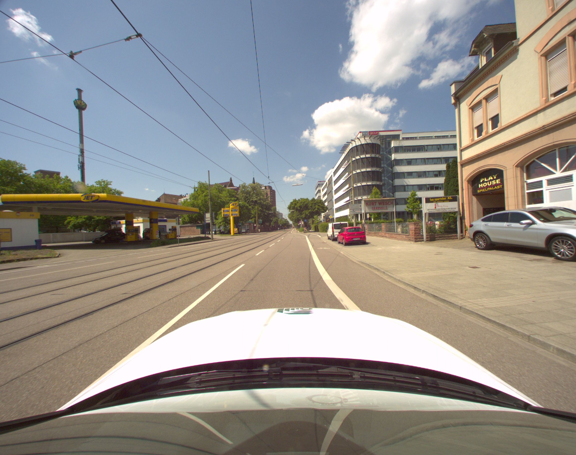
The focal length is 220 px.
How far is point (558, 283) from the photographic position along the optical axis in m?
4.48

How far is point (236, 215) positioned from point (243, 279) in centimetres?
4696

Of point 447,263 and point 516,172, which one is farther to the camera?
point 516,172

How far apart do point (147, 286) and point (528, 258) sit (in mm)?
11689

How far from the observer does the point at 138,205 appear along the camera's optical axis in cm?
2612

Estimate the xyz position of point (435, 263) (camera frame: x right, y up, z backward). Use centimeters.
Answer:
(489, -126, -736)

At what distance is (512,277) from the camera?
205 inches

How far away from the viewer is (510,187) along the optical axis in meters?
10.6

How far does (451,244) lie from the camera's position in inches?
470

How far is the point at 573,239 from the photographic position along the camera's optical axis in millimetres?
6026

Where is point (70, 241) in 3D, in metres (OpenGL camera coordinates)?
(-47.66, -3.18, -46.44)

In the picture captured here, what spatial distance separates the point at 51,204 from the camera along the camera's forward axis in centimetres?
2146

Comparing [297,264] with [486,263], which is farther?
[297,264]

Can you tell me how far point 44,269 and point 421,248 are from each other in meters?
19.3

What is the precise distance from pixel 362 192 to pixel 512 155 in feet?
128

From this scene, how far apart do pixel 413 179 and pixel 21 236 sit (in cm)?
6345

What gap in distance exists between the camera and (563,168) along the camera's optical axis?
8.72 meters

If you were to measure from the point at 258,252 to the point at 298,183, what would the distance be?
21.7 m

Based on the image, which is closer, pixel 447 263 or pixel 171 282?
pixel 171 282

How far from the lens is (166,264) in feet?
34.3

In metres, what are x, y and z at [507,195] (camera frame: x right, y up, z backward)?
(10.87, 1.53, -10.86)

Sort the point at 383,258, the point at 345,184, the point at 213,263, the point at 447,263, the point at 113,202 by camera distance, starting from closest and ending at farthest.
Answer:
the point at 447,263, the point at 383,258, the point at 213,263, the point at 113,202, the point at 345,184

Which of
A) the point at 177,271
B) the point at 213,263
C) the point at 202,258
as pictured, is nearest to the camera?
the point at 177,271
